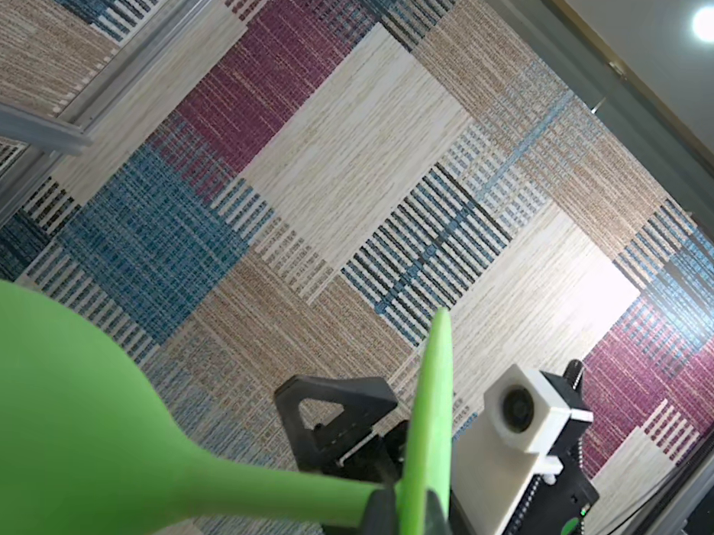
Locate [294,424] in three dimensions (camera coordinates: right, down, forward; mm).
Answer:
(-31, 76, 283)

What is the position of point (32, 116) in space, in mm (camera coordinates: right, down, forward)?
(-382, -172, 642)

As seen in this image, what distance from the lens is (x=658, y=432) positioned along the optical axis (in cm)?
78.1

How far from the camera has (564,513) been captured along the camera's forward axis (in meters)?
0.324

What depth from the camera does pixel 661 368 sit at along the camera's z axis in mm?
770

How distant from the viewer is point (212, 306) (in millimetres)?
794

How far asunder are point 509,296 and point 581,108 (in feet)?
0.949

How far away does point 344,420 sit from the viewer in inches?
12.02

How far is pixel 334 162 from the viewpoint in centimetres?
76.6

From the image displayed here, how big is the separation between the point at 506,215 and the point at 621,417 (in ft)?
1.138

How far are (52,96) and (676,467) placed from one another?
1048mm

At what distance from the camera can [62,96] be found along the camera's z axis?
740mm

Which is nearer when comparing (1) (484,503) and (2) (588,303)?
(1) (484,503)

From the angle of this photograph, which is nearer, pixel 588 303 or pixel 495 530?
pixel 495 530

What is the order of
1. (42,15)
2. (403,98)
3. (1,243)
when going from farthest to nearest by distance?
(1,243)
(403,98)
(42,15)

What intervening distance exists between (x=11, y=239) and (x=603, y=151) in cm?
88.8

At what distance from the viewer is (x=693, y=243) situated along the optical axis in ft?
2.448

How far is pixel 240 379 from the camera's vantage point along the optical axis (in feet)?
2.625

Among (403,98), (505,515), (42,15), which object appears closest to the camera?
(505,515)

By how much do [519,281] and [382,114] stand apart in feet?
1.033

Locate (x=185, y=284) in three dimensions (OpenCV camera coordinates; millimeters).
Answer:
(-248, 19, 794)

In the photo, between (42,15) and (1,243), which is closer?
(42,15)

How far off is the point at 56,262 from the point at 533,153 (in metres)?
0.722
